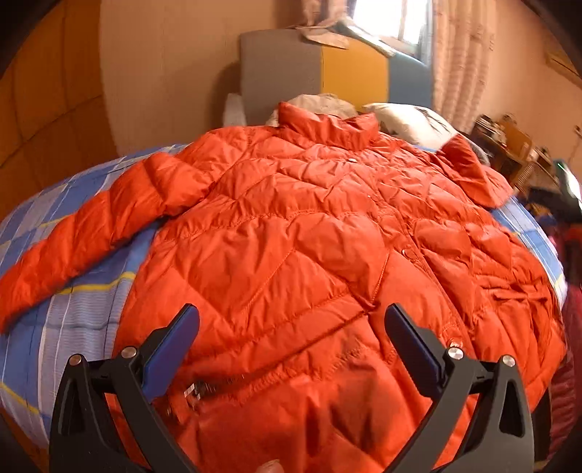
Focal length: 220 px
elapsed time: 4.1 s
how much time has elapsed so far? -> 4.1 seconds have elapsed so far.
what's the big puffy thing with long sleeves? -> it's a quilted jacket spread out on the bed.
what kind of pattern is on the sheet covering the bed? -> blue checks with yellow stripes
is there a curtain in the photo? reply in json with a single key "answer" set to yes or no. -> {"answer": "yes"}
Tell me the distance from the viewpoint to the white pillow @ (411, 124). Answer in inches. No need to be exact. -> 27
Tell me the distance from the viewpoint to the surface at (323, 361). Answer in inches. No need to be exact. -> 5
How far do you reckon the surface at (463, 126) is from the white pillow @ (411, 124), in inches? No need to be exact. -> 40
